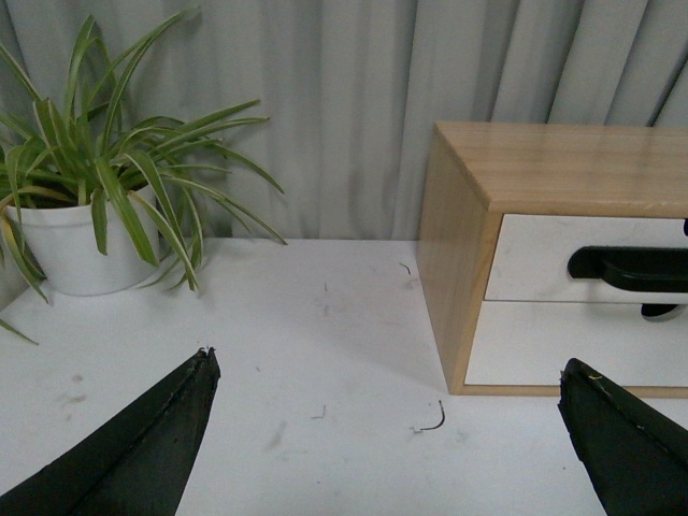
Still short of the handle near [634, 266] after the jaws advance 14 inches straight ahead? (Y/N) N
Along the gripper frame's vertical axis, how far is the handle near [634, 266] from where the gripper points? Move the gripper 3.8 inches down.
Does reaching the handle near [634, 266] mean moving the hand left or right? Right, no doubt.
